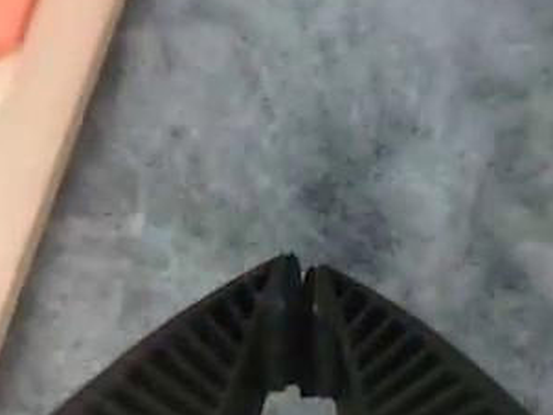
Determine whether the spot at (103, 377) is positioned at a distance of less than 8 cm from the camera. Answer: Nope.
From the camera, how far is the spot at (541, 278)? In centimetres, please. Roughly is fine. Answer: 14 cm.
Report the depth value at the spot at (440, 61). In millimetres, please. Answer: 129 mm.
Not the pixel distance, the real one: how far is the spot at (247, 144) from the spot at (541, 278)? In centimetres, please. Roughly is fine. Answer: 5 cm.
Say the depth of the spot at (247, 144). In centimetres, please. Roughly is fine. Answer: 13 cm.
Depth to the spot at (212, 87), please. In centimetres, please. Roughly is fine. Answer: 13 cm.
